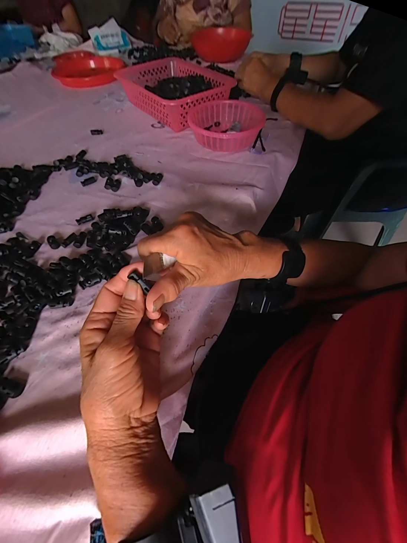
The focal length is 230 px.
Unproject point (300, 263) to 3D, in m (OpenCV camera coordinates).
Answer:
(0.118, -0.010, 0.283)

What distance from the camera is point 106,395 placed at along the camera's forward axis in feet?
0.553

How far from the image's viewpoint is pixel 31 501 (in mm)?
194

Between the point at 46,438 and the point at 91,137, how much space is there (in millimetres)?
596

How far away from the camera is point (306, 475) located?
0.166 m

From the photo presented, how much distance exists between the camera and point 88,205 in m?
0.426

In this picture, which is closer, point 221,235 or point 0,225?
point 221,235

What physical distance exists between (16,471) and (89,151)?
1.841 ft

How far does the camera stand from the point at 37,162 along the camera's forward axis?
1.649 feet

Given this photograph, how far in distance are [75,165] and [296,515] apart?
61.4cm

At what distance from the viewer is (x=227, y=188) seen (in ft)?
1.418

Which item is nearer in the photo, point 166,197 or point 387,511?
point 387,511

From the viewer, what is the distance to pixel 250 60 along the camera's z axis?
0.623 m

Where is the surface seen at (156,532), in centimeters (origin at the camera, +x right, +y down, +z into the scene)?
(-3.1, 17.1, 15.3)

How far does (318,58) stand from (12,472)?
1081mm

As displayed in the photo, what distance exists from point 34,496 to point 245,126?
71.1 cm

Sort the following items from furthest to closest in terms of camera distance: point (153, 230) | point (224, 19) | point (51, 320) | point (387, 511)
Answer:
1. point (224, 19)
2. point (153, 230)
3. point (51, 320)
4. point (387, 511)

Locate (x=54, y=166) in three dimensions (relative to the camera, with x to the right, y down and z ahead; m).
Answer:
(-0.312, -0.220, 0.485)

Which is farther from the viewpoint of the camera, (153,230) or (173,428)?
(153,230)

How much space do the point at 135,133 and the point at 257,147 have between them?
0.974 ft

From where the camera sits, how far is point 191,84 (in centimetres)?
55.3

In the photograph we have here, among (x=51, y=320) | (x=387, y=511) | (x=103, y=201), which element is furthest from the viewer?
(x=103, y=201)

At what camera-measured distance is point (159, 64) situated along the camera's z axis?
0.643m
